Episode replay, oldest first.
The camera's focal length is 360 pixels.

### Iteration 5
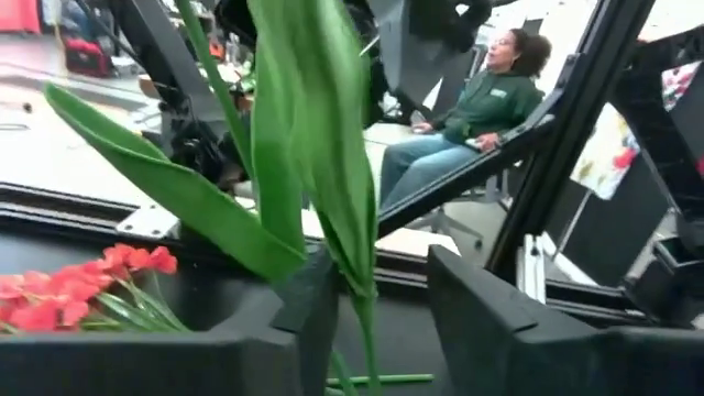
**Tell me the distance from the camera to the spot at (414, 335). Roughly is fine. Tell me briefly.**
The depth of the spot at (414, 335) is 15 in.


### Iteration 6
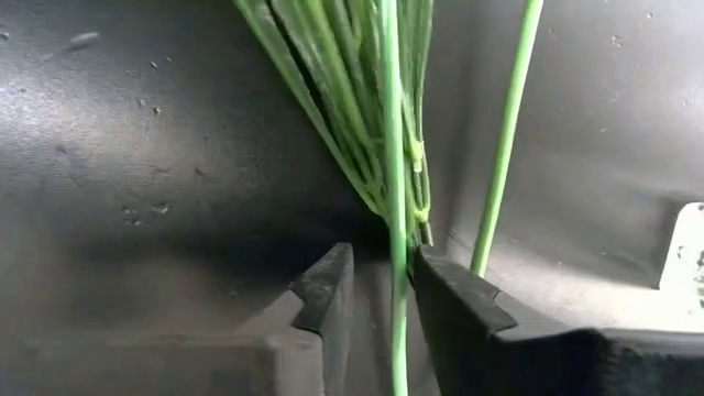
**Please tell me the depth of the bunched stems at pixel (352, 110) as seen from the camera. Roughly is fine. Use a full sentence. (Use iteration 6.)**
Measured from the camera, the bunched stems at pixel (352, 110) are 4 in away.

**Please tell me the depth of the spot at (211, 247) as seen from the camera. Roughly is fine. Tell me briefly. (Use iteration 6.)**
The depth of the spot at (211, 247) is 4 in.

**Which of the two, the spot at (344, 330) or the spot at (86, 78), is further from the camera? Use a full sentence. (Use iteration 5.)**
Looking at the spot at (344, 330) and the spot at (86, 78), the one further back is the spot at (86, 78).

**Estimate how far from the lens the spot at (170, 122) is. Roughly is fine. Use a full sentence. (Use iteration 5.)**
From the lens, the spot at (170, 122) is about 15 in away.

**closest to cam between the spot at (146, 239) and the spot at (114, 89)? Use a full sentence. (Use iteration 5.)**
Depth-wise, of the spot at (146, 239) and the spot at (114, 89), the nearer is the spot at (146, 239).

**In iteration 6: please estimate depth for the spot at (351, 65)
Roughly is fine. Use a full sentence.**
The picture puts the spot at (351, 65) at a depth of 3 in.

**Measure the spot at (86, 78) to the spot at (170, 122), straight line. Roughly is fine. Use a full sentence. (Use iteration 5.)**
As the crow flies, the spot at (86, 78) to the spot at (170, 122) is 194 in.

